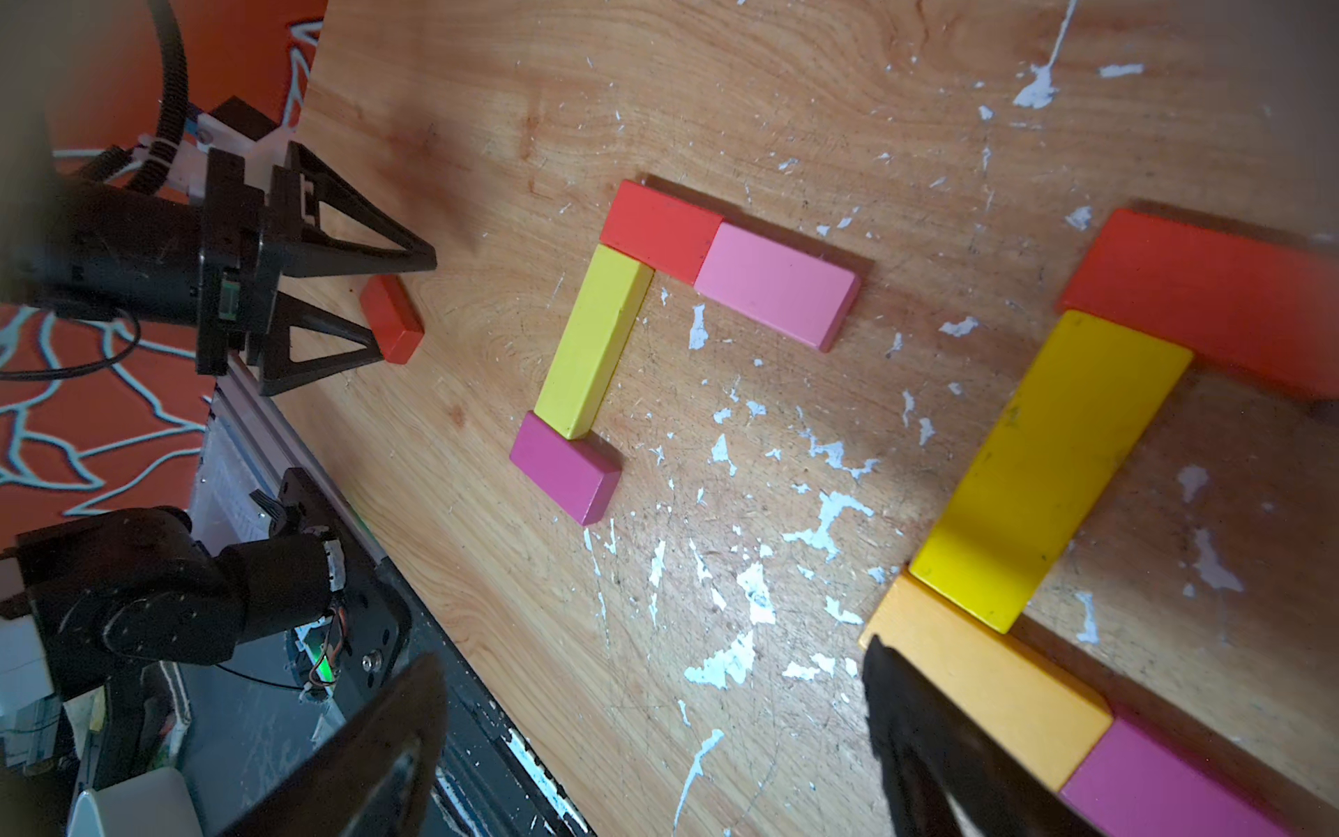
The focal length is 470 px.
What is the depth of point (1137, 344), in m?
0.132
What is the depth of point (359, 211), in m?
0.272
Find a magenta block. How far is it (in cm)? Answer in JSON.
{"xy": [1141, 794], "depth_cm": 12.6}
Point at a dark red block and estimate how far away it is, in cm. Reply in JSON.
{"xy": [662, 231], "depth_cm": 21.4}
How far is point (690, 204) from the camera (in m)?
0.207
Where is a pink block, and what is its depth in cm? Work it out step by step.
Pixel: (792, 291)
Endpoints: (708, 254), (845, 315)
Size in pixels = √((845 − 708)² + (315 − 254)²) = 150 px
True size ≈ 6.2 cm
Distance from the camera = focal length × true size ÷ size in pixels = 470 × 6.2 ÷ 150 = 19.4 cm
